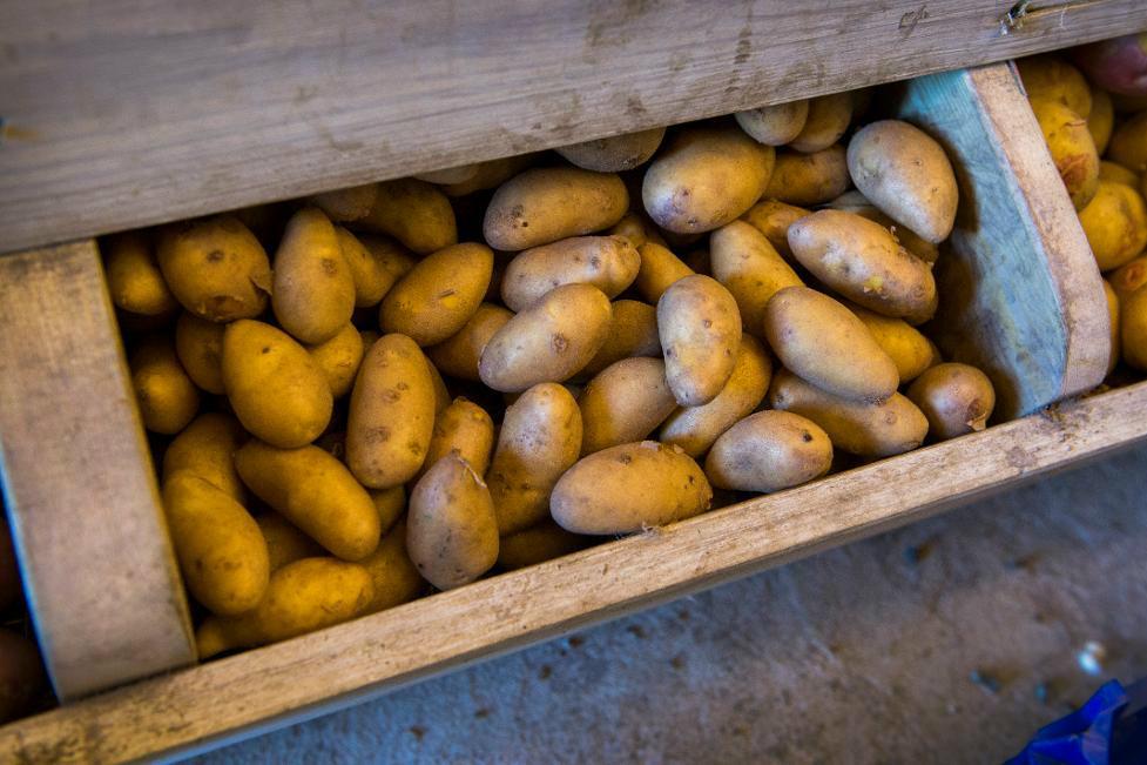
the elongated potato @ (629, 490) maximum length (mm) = 83
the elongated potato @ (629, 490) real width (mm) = 46
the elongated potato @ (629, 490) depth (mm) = 697
